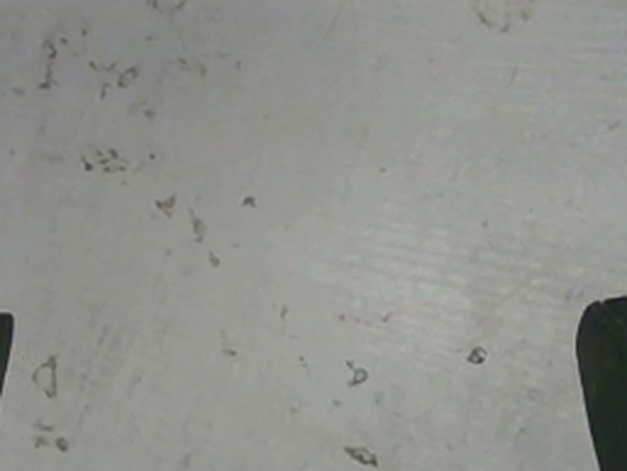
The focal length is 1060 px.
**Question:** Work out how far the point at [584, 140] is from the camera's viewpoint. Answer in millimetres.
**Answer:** about 309 mm

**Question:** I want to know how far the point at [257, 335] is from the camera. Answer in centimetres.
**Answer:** about 33.9 cm

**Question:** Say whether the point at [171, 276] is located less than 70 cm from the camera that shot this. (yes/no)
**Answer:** yes

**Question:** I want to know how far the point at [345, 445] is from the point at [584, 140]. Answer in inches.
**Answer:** about 4.5 in

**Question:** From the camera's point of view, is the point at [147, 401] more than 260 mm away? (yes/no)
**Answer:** yes

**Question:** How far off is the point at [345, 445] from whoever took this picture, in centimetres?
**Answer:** about 31.7 cm

